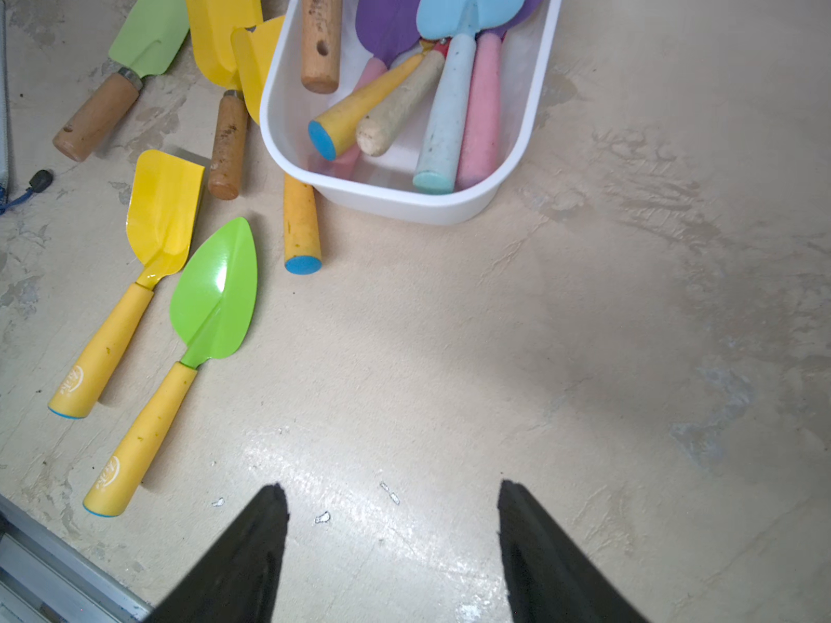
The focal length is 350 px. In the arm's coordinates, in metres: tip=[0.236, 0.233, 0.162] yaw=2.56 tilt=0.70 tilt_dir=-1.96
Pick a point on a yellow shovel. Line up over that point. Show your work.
Yellow shovel: pixel (169, 178)
Going straight down, the gripper lands at: (425, 439)
Error right in the picture ≈ -0.206 m
Error up in the picture ≈ 0.185 m
Picture right, in the arm's axes = (cos(yaw), sin(yaw)) = (cos(2.56), sin(2.56)) = (-0.836, 0.549)
Picture up, in the arm's axes = (-sin(yaw), cos(yaw)) = (-0.549, -0.836)
Move = error right × picture right + error up × picture up = -0.206 × (-0.836, 0.549) + 0.185 × (-0.549, -0.836) = (0.071, -0.268) m
New position = tip + move = (0.236, 0.233) + (0.071, -0.268) = (0.307, -0.035) m
Length of the move = √(0.071² + (-0.268)²) = 0.277 m
Lined up before moving (within 0.02 m)? 0.277 ≥ 0.02, so no
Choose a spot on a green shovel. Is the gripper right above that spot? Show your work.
Green shovel: pixel (217, 286)
Going straight down, the gripper lands at: (425, 439)
Error right in the picture ≈ -0.160 m
Error up in the picture ≈ 0.102 m
Picture right, in the arm's axes = (cos(yaw), sin(yaw)) = (cos(2.56), sin(2.56)) = (-0.836, 0.549)
Picture up, in the arm's axes = (-sin(yaw), cos(yaw)) = (-0.549, -0.836)
Move = error right × picture right + error up × picture up = -0.160 × (-0.836, 0.549) + 0.102 × (-0.549, -0.836) = (0.078, -0.173) m
New position = tip + move = (0.236, 0.233) + (0.078, -0.173) = (0.314, 0.060) m
Length of the move = √(0.078² + (-0.173)²) = 0.190 m
Lined up (within 0.02 m)? 0.190 ≥ 0.02, so no
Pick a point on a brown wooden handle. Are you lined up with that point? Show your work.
Brown wooden handle: pixel (106, 107)
Going straight down, the gripper lands at: (425, 439)
Error right in the picture ≈ -0.272 m
Error up in the picture ≈ 0.251 m
Picture right, in the arm's axes = (cos(yaw), sin(yaw)) = (cos(2.56), sin(2.56)) = (-0.836, 0.549)
Picture up, in the arm's axes = (-sin(yaw), cos(yaw)) = (-0.549, -0.836)
Move = error right × picture right + error up × picture up = -0.272 × (-0.836, 0.549) + 0.251 × (-0.549, -0.836) = (0.090, -0.359) m
New position = tip + move = (0.236, 0.233) + (0.090, -0.359) = (0.326, -0.126) m
Length of the move = √(0.090² + (-0.359)²) = 0.370 m
Lined up (within 0.02 m)? 0.370 ≥ 0.02, so no
